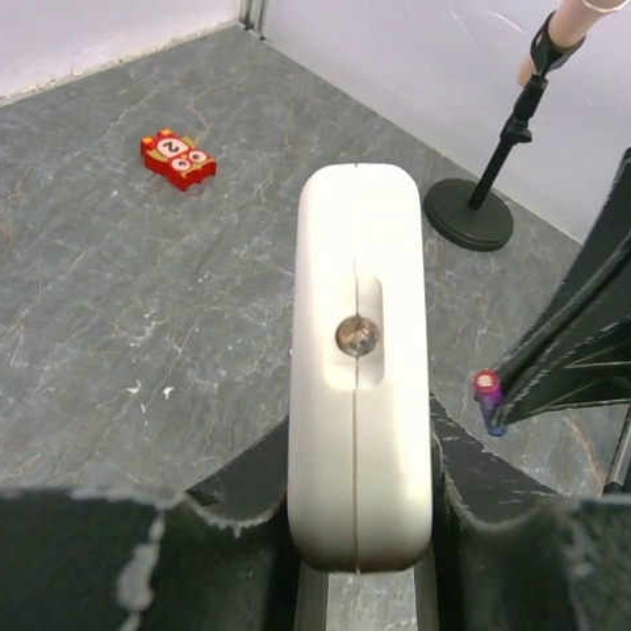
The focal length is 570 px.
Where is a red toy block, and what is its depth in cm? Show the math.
Location: (176, 158)
Opposite edges: (145, 138), (206, 178)
Apparent size = sqrt((206 - 145)^2 + (178 - 138)^2) = 73 px
Physical size ≈ 7.5 cm
Distance = focal length * physical size / apparent size = 570 * 7.5 / 73 = 58.6 cm
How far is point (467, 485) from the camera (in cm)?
8.0
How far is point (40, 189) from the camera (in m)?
0.525
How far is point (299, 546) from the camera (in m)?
0.071
